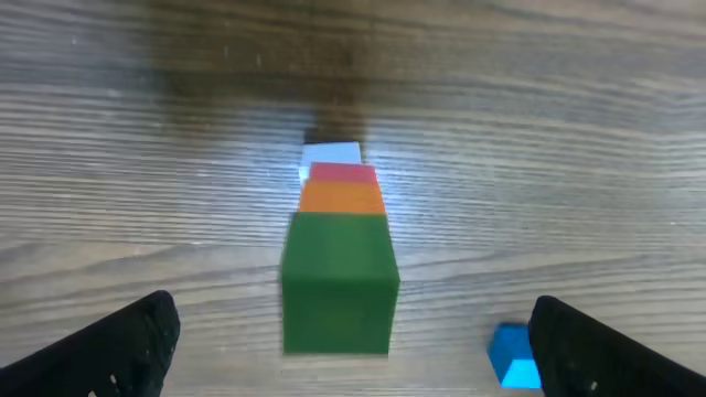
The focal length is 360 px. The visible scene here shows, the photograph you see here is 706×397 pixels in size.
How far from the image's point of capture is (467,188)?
184 millimetres

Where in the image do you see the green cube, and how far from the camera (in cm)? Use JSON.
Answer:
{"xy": [339, 281], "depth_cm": 7.9}

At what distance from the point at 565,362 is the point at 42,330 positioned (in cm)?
27.5

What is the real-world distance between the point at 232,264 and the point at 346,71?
0.120m

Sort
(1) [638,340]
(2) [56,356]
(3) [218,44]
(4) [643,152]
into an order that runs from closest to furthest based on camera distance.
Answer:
(2) [56,356] < (3) [218,44] < (4) [643,152] < (1) [638,340]

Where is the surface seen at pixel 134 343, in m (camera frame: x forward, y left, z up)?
(0.080, 0.048, -0.031)

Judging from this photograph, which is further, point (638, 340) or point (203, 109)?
point (638, 340)

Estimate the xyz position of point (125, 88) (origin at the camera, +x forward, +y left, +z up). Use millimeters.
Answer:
(154, 97, 49)

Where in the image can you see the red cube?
(341, 172)

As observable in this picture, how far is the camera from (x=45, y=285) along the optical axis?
20.1 cm

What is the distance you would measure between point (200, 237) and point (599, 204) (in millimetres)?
213

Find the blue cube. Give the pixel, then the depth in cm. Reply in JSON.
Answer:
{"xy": [510, 355], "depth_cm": 21.5}

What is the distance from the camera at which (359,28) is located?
147 millimetres

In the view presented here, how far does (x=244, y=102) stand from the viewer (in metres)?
0.159

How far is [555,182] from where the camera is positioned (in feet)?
0.604

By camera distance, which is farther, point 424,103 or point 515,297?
point 515,297

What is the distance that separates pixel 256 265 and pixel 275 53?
11.1 centimetres

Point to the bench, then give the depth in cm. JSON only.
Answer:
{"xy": [574, 121], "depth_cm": 16.9}

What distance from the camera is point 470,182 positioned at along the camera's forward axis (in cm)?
18.2

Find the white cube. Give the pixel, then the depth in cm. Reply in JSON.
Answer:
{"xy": [329, 153], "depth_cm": 16.7}

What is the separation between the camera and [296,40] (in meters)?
0.148

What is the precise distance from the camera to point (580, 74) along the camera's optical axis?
15.9 cm

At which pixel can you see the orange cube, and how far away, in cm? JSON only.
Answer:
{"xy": [342, 197], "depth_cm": 10.8}
